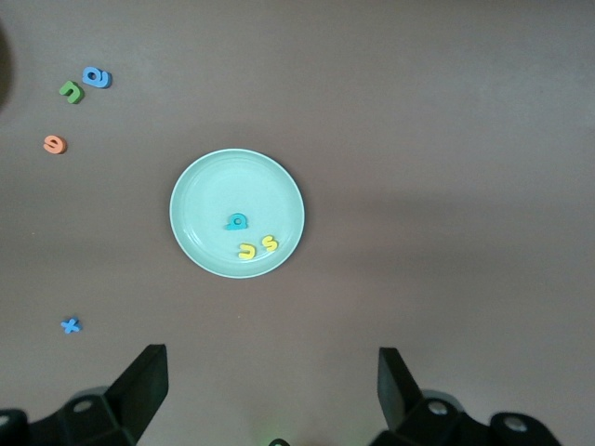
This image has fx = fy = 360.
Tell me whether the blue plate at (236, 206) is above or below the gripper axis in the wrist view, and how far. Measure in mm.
Up by 41 millimeters

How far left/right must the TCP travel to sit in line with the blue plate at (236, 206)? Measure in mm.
Left by 82 millimeters

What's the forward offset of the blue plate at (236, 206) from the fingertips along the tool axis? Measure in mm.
397 millimeters

